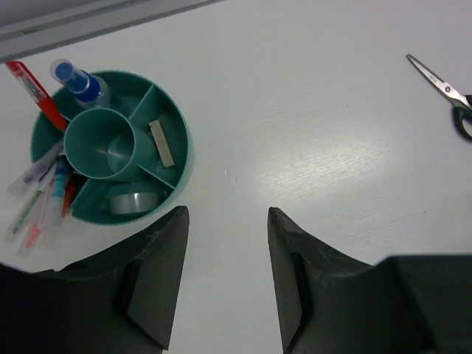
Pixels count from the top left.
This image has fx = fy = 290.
If you trim the photo inward from its right edge, which gets cut off first, the white eraser near (x=161, y=142) or the red pen near (x=35, y=91)?
The white eraser.
Measuring the gap starting at the red pen near (x=35, y=91) and ending at the gripper, which direction would the ruler point, from the camera's view, right or left?
Right.
Going to the white eraser near (x=161, y=142) and then back again, does the gripper move rightward first, in the camera's view?
No.
